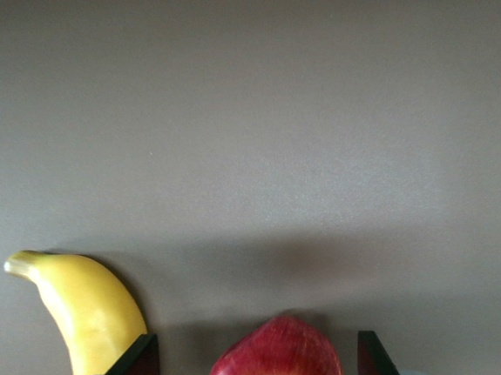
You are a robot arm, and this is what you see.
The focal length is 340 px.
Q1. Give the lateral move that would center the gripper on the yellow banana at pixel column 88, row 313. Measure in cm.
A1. 10.0 left

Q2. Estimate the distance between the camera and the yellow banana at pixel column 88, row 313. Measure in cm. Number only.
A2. 19.1

